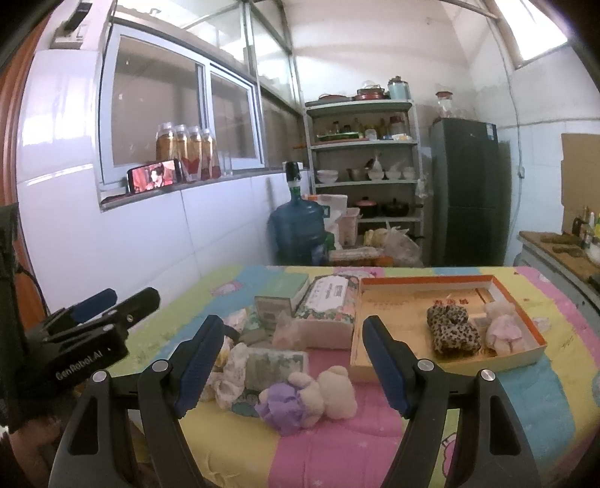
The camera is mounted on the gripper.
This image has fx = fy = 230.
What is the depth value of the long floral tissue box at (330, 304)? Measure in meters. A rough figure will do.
0.32 m
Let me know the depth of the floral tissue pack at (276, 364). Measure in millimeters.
248 mm
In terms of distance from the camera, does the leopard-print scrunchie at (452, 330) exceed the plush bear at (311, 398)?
yep
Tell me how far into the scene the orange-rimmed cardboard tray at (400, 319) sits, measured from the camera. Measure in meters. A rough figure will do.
0.35 m
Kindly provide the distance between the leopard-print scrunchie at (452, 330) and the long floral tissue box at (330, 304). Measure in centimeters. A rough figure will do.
18 cm
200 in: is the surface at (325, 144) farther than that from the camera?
nope
